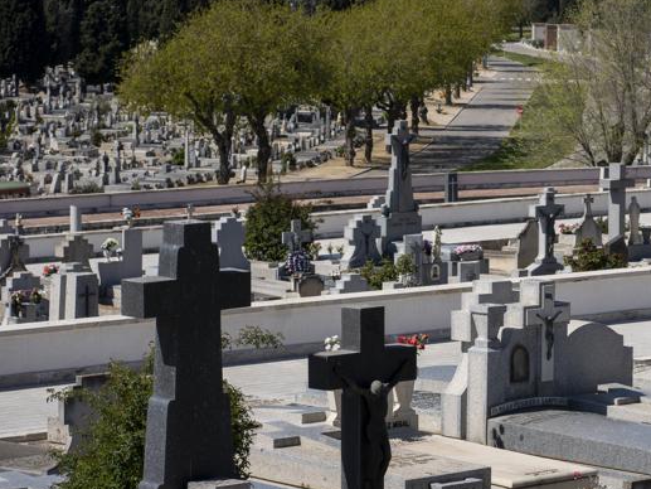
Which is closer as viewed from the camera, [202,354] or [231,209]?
[202,354]

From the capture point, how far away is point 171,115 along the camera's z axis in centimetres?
5460

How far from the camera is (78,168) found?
52295 millimetres

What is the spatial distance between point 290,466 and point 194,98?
38013mm

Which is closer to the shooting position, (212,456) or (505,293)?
(212,456)

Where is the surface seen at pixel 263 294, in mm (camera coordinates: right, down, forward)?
(-819, 663, 26674)

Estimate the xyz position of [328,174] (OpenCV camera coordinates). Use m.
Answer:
(0.07, -1.98, 56.30)

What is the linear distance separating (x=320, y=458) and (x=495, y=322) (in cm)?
259

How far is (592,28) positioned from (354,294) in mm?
33426

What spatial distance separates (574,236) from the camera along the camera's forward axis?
101 ft

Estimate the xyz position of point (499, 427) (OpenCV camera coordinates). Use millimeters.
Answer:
(1434, 1515, 16345)

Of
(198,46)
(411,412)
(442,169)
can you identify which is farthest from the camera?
(442,169)

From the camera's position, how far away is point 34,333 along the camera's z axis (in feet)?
67.1

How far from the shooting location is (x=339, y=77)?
197 ft

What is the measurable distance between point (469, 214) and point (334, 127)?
34.4 m

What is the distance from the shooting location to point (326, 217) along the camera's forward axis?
33472 mm

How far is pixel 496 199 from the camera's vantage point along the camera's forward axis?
1517 inches

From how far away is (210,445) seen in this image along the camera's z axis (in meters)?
11.2

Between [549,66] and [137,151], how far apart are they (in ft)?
42.0

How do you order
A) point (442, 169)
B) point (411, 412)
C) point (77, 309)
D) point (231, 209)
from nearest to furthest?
point (411, 412), point (77, 309), point (231, 209), point (442, 169)

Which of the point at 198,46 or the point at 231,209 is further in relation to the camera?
the point at 198,46

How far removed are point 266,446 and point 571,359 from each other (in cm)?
319

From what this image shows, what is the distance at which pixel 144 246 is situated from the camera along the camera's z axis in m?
32.1
